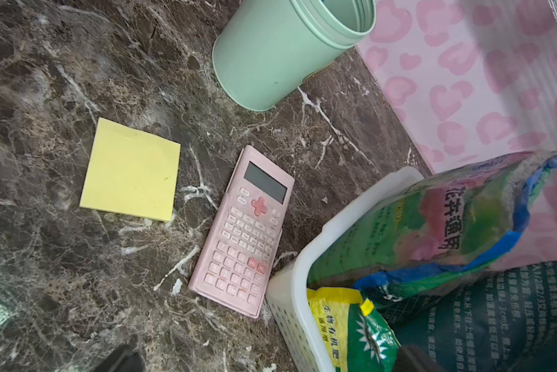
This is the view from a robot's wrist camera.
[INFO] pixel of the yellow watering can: No yellow watering can visible
